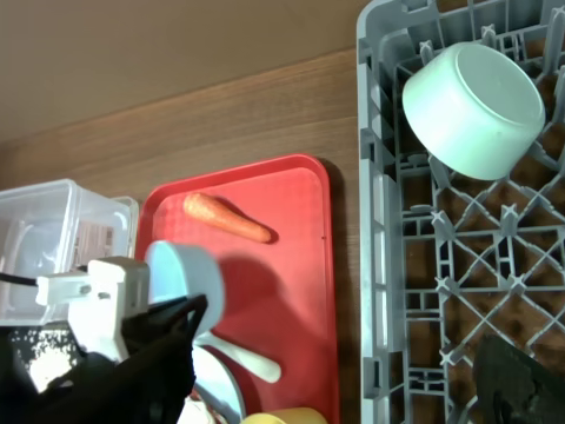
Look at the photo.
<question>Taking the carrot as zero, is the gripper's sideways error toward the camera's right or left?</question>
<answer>Right.</answer>
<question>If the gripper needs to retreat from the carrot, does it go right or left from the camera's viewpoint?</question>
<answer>Right.</answer>
